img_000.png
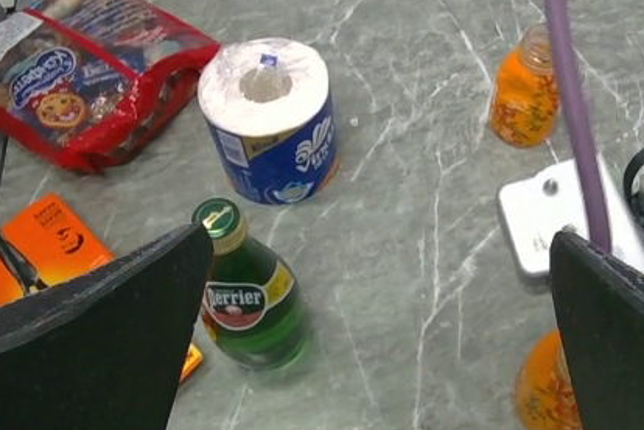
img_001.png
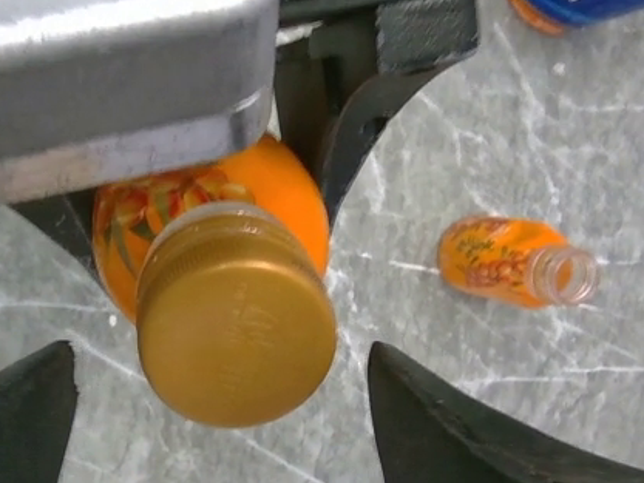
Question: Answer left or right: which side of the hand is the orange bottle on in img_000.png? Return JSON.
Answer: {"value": "right"}

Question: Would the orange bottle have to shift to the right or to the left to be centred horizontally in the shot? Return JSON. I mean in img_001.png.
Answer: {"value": "right"}

